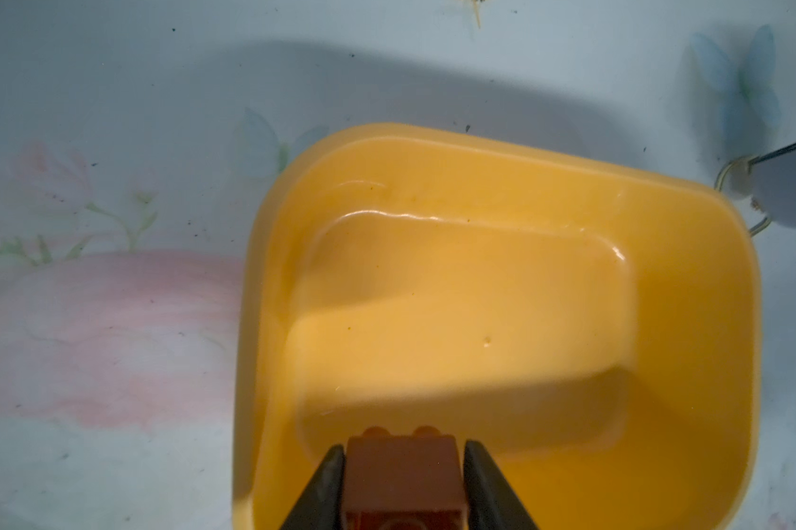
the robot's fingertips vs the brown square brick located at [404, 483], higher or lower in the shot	higher
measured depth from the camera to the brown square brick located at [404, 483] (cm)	8
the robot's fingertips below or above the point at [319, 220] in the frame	below
